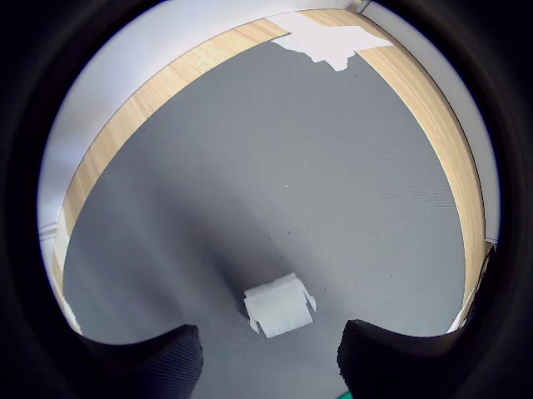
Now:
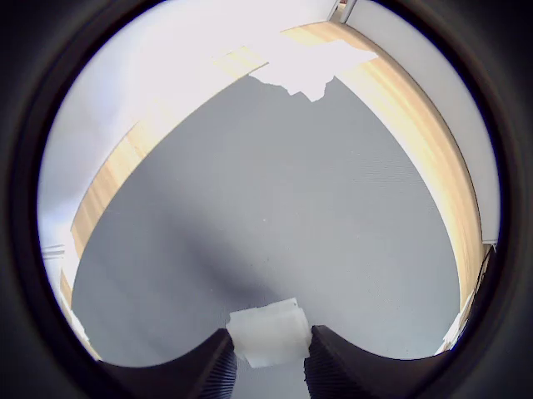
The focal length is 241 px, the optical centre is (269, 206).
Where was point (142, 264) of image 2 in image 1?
[139, 237]
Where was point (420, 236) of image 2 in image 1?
[436, 219]
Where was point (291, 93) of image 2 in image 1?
[314, 61]
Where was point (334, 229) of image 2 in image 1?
[359, 201]
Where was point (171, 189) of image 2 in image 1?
[179, 149]
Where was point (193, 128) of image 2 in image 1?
[208, 85]
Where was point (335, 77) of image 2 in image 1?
[356, 53]
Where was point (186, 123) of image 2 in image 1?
[200, 81]
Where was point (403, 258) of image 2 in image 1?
[422, 240]
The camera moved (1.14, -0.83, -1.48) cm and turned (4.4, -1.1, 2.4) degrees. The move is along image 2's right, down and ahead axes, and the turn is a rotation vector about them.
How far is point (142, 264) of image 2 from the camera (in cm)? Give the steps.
In image 1: (139, 237)
Lens distortion: too large to triangulate
Depth ≈ 11.3 cm
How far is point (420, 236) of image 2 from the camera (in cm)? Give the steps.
In image 1: (436, 219)
Lens distortion: too large to triangulate
Depth ≈ 12.5 cm
